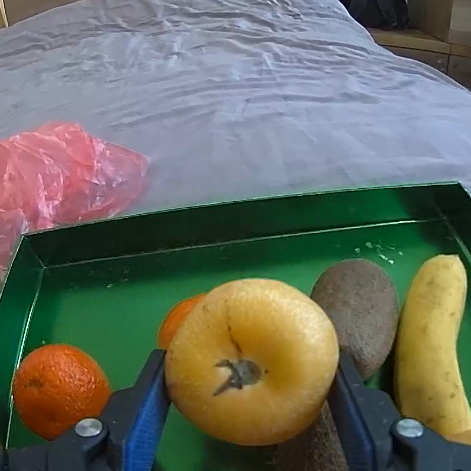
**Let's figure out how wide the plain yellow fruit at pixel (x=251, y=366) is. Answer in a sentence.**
For the plain yellow fruit at pixel (x=251, y=366), the width is 4.6 cm.

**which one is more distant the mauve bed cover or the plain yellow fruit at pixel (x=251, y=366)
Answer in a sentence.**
Comparing the plain yellow fruit at pixel (x=251, y=366) and the mauve bed cover, the more distant object is the mauve bed cover.

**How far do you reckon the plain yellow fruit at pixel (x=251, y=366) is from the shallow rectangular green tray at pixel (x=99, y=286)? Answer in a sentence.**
As the crow flies, the plain yellow fruit at pixel (x=251, y=366) to the shallow rectangular green tray at pixel (x=99, y=286) is 15.2 cm.

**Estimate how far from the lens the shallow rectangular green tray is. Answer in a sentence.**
The camera depth at the shallow rectangular green tray is 21.3 cm.

